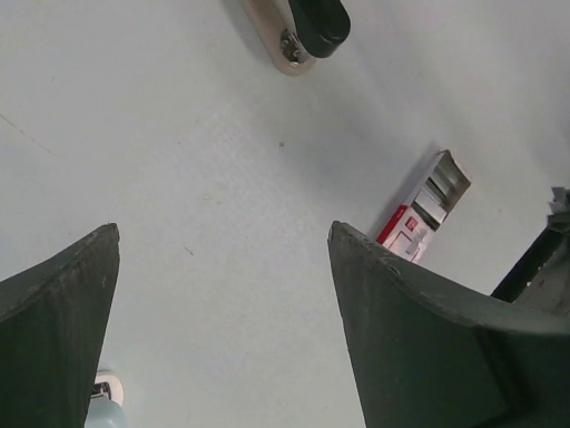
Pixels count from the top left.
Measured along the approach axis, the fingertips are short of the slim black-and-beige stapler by 18 cm.
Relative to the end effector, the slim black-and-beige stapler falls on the right.
